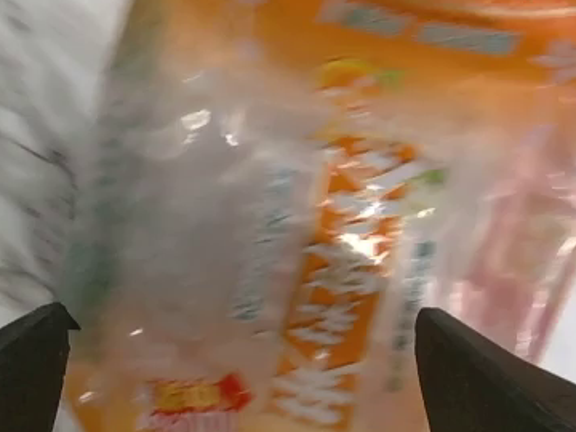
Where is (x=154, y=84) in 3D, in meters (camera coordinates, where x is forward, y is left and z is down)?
(0.133, 0.028, -0.028)

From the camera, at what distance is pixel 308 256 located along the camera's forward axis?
0.451 feet

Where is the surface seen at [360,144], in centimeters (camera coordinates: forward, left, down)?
(13.8, -1.6, -1.5)

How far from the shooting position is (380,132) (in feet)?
0.455

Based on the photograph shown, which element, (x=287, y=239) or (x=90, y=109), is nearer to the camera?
(x=287, y=239)

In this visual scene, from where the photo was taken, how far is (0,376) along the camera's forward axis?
4.28 inches

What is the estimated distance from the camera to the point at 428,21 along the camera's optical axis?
14.3 centimetres

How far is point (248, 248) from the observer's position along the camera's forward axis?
0.448 ft

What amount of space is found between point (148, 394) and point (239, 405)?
0.021m

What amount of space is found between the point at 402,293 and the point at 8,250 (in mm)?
109

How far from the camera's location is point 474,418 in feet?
0.348

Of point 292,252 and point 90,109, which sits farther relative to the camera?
point 90,109

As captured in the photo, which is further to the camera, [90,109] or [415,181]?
[90,109]

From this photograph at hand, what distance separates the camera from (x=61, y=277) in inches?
6.98

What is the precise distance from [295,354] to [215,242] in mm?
31

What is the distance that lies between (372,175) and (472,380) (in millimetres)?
50

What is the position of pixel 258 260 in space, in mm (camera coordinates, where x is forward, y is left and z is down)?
(137, 6, 10)

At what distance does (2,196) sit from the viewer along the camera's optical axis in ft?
0.558

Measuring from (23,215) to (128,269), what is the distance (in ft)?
0.175

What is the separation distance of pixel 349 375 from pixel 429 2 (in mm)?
87

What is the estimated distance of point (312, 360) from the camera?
14.1 cm
